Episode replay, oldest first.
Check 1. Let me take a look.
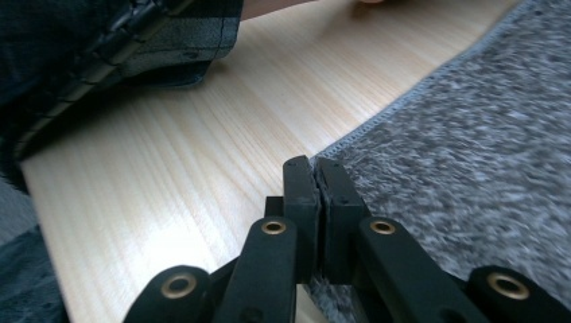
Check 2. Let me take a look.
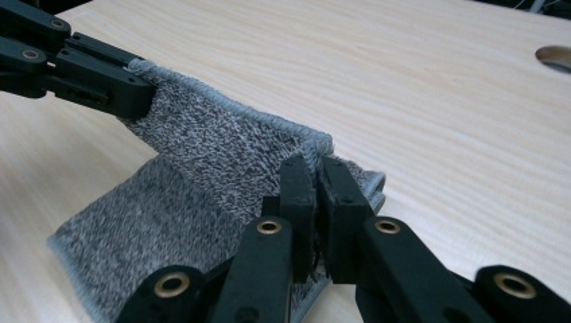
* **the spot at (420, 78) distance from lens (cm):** 26
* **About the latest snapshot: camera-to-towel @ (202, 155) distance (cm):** 12
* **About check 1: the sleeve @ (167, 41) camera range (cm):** 13
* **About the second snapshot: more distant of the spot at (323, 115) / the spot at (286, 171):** spot at (323, 115)
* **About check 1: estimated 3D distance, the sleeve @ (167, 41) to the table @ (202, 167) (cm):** 6
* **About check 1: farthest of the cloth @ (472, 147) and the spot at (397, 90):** spot at (397, 90)
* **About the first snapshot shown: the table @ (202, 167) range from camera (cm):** 13
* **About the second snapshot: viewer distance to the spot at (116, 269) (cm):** 15
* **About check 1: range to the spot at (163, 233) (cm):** 11
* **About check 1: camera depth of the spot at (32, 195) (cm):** 12
